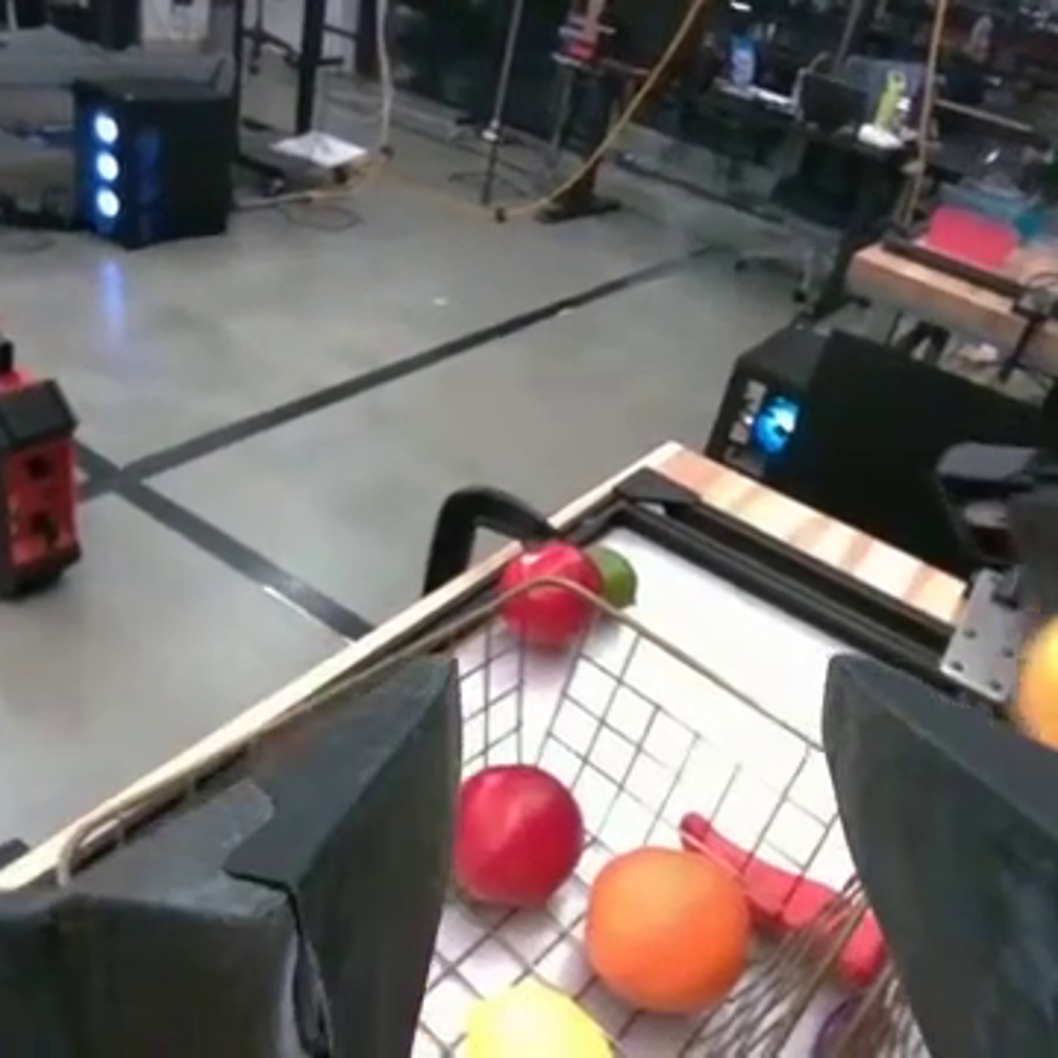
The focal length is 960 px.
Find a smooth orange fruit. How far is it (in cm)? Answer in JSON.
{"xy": [668, 912], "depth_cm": 42.4}
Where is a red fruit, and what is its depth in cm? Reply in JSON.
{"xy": [518, 818], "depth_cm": 45.6}
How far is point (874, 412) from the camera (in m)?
1.95
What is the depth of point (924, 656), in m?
0.74
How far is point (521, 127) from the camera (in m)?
5.21
